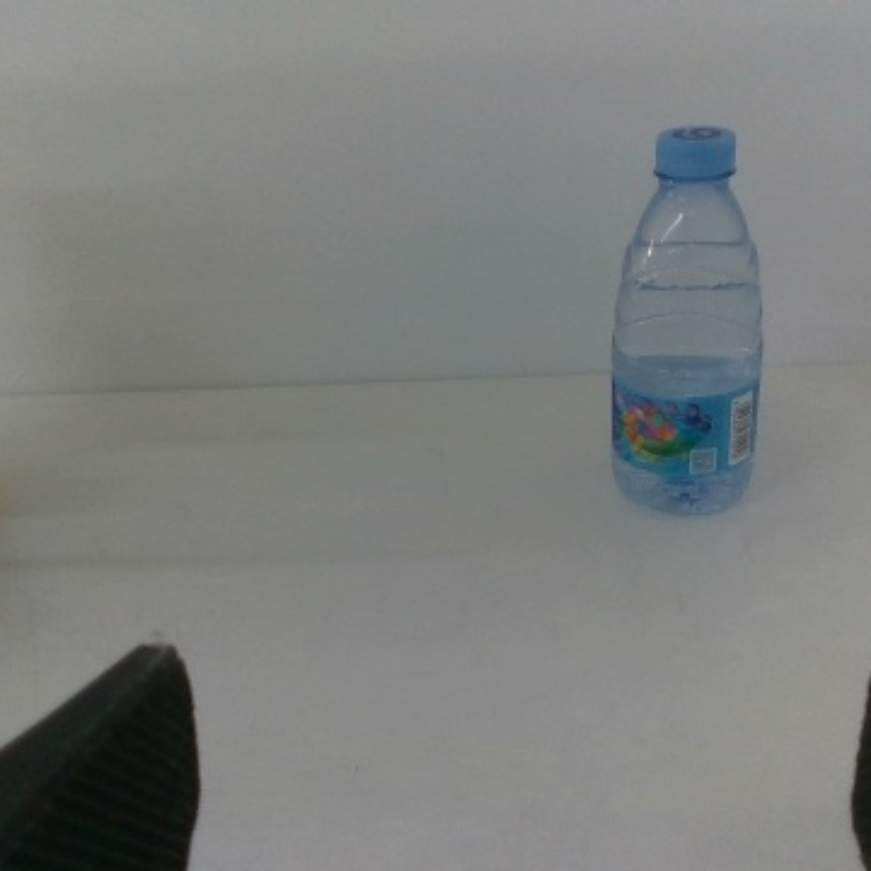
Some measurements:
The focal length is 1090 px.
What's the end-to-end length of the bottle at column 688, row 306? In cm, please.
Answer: 16.9
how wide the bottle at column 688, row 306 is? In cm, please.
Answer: 6.2
